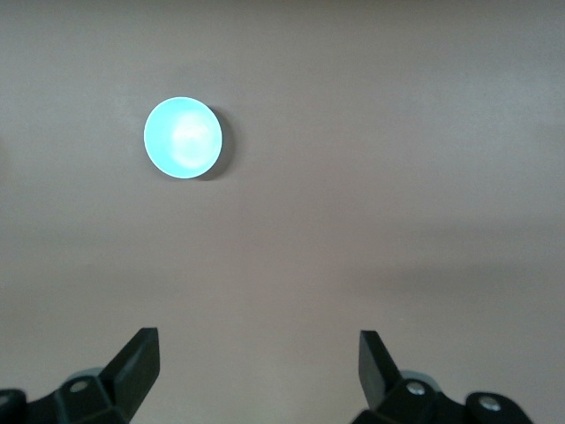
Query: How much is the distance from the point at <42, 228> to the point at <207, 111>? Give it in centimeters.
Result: Around 36.4 centimeters.
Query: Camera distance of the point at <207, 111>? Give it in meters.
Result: 0.516 meters or so.
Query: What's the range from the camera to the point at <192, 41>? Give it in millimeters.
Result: Somewhere near 533 millimeters.
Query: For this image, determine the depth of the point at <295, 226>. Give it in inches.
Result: Roughly 22.4 inches.
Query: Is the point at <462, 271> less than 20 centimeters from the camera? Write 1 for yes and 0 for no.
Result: 0
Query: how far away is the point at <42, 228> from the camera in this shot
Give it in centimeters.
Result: It's 59.3 centimeters away.
